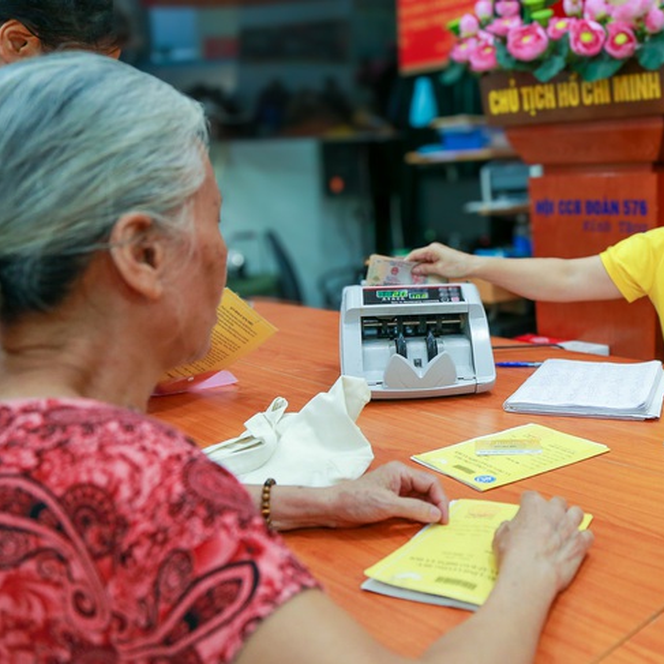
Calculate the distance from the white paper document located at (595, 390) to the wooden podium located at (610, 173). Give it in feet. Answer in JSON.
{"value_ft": 2.6}
